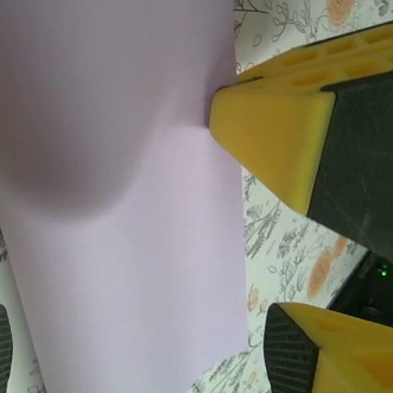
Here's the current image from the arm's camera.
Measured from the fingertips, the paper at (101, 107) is 2 inches away.
